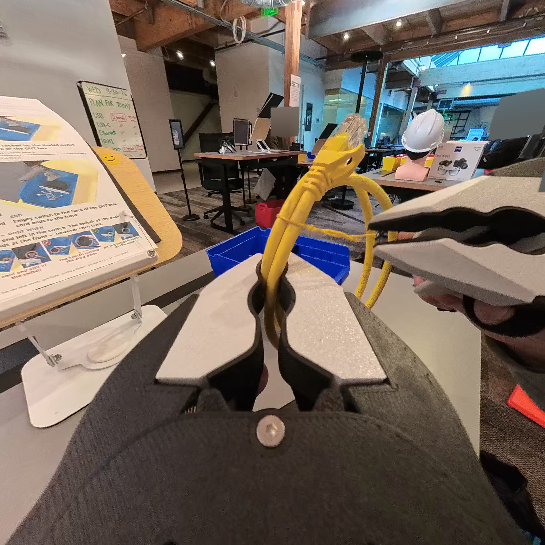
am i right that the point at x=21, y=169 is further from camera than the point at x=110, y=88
No.
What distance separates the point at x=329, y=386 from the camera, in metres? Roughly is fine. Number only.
0.06
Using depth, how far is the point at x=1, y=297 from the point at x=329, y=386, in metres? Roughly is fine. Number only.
0.38
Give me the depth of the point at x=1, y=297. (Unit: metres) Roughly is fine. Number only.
0.26
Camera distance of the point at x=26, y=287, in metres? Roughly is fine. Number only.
0.27
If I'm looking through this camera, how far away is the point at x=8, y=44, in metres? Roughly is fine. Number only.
2.71
